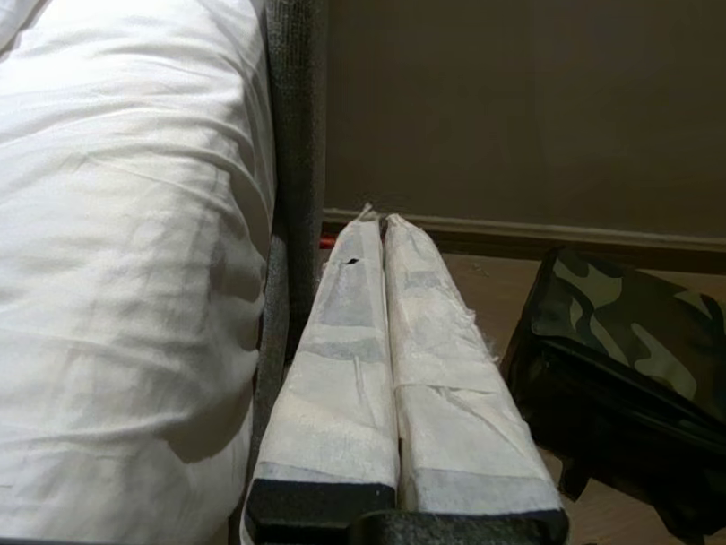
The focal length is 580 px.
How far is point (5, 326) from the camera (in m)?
0.25
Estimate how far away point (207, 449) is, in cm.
36.3
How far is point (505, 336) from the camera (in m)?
0.96
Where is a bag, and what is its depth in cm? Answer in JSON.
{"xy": [655, 374], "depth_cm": 70.9}
